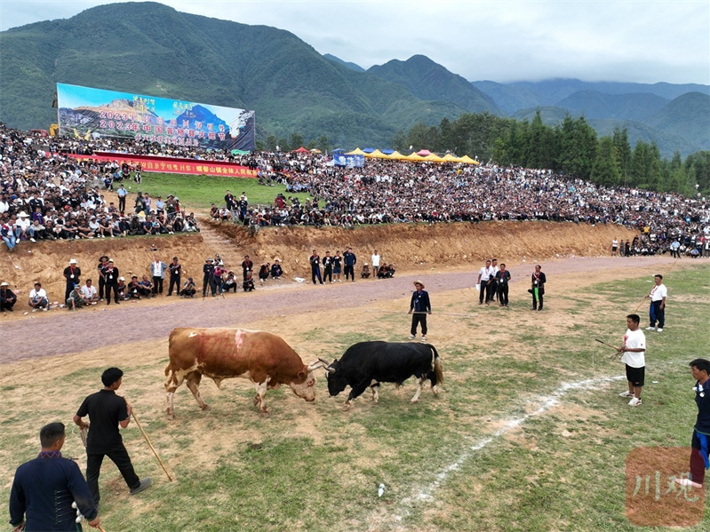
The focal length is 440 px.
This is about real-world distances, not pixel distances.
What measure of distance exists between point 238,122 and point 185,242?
36.4m

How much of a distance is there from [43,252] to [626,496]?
22999mm

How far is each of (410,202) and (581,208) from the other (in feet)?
73.6

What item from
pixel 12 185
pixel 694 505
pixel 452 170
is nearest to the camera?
pixel 694 505

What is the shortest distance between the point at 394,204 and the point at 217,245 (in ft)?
56.1

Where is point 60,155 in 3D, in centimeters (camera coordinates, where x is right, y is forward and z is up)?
(-2203, 3306, 826)

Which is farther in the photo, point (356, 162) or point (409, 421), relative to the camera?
point (356, 162)

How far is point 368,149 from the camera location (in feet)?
216

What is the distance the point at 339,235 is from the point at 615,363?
21123 millimetres

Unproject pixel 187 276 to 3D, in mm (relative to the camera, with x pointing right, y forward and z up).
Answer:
(-8912, 23543, -567)

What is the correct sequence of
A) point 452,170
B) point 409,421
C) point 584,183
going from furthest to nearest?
point 584,183
point 452,170
point 409,421

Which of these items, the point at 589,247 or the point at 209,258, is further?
the point at 589,247

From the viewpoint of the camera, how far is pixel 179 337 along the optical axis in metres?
8.61

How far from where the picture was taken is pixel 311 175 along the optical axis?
4438 centimetres

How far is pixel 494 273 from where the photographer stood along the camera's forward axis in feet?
63.4

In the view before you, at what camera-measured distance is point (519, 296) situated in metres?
21.5

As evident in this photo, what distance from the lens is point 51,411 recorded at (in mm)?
8829

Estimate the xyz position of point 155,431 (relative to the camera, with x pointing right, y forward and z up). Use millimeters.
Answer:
(-3673, 8107, -3037)

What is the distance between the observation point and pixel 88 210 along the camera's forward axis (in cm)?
2286

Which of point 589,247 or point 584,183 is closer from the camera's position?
point 589,247

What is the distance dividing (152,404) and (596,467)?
8.32 metres

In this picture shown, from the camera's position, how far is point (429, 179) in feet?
159

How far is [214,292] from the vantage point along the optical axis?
21431 millimetres
